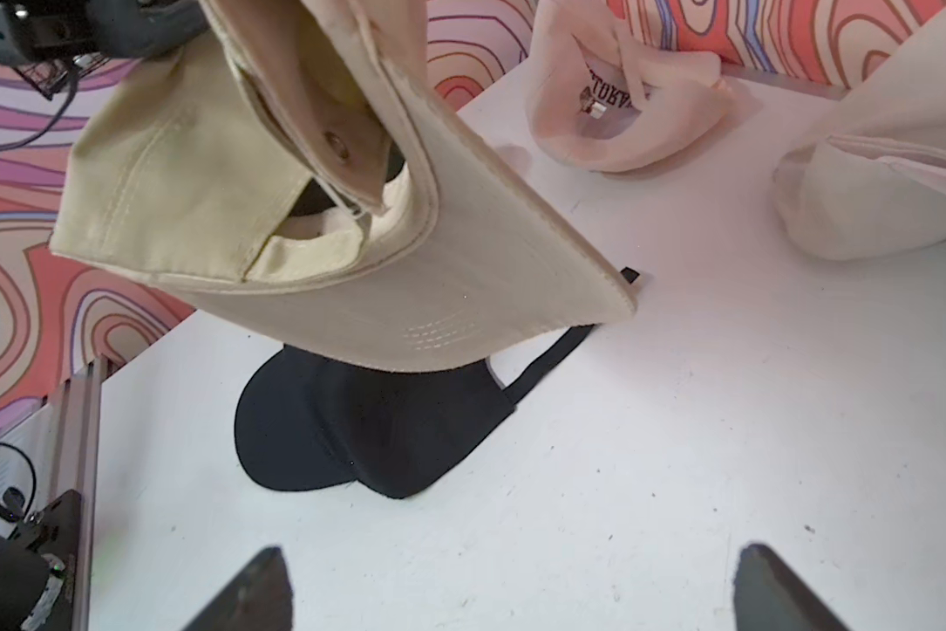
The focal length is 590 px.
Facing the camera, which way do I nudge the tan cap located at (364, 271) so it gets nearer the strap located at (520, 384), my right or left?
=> left
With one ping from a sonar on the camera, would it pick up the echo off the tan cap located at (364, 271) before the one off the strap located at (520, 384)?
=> yes
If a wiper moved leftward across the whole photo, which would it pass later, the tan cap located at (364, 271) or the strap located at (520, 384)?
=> the tan cap
